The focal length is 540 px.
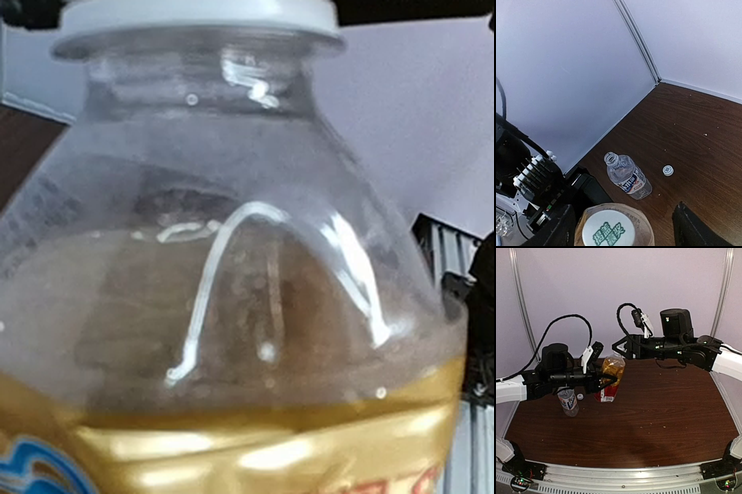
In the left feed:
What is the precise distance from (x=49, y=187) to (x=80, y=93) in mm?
769

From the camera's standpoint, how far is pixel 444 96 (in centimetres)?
66.0

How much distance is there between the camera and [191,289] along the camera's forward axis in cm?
5.4

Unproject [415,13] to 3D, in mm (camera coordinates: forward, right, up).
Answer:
(106, 38, 50)

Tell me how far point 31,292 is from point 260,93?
1.36 inches

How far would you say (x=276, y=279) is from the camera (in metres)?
0.056

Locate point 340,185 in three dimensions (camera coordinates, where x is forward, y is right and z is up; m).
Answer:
(0.064, 0.011, 0.007)

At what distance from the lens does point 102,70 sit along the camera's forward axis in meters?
0.061

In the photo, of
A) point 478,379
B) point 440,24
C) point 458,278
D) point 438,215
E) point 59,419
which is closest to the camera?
point 59,419

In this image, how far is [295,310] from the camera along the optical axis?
2.20 inches

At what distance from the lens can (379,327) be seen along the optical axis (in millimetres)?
59

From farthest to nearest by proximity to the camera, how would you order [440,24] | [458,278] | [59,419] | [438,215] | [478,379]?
1. [438,215]
2. [458,278]
3. [440,24]
4. [478,379]
5. [59,419]

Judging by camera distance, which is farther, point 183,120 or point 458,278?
point 458,278

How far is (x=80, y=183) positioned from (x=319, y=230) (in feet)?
0.091

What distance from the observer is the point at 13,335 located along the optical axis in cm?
5.1

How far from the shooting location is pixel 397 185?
2.469ft

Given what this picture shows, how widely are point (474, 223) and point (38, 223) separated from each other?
787mm

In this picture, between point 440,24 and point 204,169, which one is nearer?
point 204,169

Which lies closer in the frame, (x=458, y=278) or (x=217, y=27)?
(x=217, y=27)

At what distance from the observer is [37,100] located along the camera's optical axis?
78.0 centimetres

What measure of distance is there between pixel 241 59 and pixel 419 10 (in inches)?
2.60

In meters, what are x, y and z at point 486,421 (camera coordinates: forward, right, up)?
(0.494, 0.247, -0.175)
